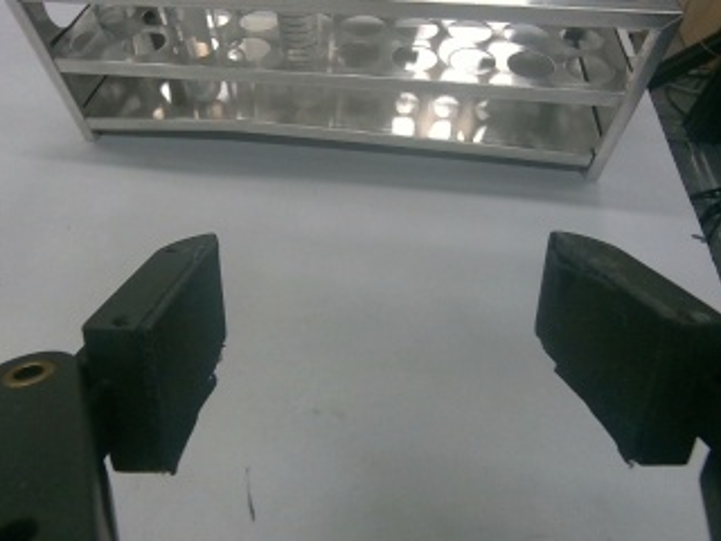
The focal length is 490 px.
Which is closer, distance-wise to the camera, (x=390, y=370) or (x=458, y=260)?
(x=390, y=370)

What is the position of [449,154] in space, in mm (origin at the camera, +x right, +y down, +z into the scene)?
(41, -54, 228)

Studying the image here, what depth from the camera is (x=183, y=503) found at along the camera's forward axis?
0.464 ft

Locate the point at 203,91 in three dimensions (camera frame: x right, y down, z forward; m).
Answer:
(-0.074, -0.084, 0.228)

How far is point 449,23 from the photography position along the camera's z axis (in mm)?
205

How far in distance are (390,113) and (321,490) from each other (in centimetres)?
15.8

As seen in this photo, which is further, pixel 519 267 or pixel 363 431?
pixel 519 267

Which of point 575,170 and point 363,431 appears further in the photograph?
point 575,170

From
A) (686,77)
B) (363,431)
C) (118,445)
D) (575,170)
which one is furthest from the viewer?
(686,77)

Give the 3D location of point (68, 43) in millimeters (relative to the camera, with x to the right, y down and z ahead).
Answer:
(-124, -96, 203)

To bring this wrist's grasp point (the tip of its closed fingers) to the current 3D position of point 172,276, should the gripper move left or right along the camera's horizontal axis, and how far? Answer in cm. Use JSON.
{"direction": "left", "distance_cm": 3.7}

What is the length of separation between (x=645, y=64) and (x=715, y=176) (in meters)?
1.34

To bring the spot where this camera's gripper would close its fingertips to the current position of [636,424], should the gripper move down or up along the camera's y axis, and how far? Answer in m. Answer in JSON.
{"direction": "down", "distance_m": 0.017}

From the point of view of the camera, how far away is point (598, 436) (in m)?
0.15

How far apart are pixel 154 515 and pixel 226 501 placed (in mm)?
21

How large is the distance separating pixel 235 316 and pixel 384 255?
0.204ft

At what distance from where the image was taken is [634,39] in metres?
0.19

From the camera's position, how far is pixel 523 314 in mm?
180

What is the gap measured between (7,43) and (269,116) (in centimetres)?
20.0

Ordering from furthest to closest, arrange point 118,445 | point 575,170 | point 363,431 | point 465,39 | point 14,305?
point 575,170, point 465,39, point 14,305, point 363,431, point 118,445

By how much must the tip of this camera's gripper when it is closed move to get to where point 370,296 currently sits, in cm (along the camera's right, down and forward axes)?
(-0.2, 0.3, 7.1)

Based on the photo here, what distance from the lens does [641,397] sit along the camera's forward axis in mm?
75

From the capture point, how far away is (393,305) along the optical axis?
7.16 inches

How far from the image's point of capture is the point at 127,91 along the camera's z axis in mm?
229

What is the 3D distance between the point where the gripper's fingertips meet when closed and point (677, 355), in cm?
5.8

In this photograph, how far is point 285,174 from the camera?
222 millimetres
